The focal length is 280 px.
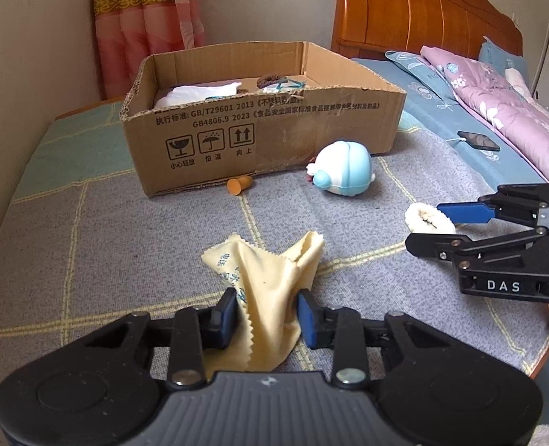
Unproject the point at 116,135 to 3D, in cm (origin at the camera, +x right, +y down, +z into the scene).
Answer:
(-19.9, -11.2, 30.3)

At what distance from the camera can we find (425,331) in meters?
0.078

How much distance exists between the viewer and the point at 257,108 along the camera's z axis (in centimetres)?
20.3

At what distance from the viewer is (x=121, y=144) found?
0.950 feet

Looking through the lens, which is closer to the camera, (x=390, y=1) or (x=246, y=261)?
(x=246, y=261)

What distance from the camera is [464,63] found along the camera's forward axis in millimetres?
839

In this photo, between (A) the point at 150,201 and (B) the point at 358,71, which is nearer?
(A) the point at 150,201

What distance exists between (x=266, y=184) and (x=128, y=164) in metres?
0.151

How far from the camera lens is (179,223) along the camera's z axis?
0.699 ft

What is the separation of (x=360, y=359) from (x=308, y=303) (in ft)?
0.174

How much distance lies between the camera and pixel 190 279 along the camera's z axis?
0.590 ft

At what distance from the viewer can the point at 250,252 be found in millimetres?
154

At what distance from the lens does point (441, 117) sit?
0.722 metres

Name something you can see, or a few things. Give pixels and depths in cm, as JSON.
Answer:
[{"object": "yellow cloth", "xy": [271, 277], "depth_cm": 14.4}, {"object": "cardboard box", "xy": [263, 133], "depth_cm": 22.2}]

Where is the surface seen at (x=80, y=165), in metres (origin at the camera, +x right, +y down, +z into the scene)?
(-0.222, -0.068, 0.261)

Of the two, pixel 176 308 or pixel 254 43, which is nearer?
pixel 176 308

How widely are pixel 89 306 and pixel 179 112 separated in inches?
5.95

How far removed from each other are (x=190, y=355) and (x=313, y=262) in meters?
0.102
